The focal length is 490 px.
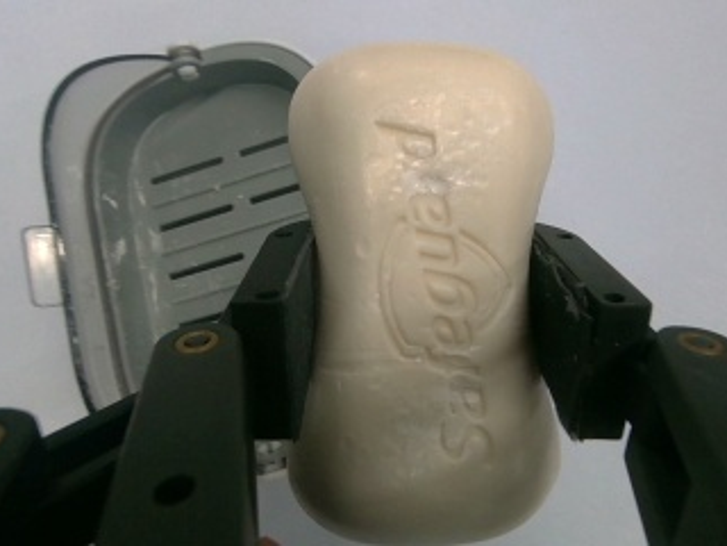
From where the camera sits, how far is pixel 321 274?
9.3cm

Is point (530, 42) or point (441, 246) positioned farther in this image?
point (530, 42)

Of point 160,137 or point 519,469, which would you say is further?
point 160,137

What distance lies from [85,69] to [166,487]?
133 mm

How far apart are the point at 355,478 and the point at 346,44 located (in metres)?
0.18

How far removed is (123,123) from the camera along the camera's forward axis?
6.23 inches

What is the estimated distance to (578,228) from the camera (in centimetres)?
20.3

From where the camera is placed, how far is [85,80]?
0.468ft

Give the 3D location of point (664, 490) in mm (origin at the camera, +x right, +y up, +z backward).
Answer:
(41, -30, -65)

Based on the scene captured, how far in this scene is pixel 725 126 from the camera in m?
0.22

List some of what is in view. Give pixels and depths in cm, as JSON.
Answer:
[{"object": "cream soap bar", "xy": [425, 283], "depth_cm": 8.5}, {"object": "open grey soap case", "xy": [151, 214], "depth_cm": 16.3}]

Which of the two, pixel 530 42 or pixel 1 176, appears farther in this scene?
pixel 530 42

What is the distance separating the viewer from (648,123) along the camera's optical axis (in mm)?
216

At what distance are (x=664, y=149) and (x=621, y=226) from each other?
4.5 centimetres

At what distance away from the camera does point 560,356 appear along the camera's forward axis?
0.08 m

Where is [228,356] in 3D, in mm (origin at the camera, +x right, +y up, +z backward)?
(-19, -12, -71)

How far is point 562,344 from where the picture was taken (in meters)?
0.08

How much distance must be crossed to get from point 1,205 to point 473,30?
198 millimetres
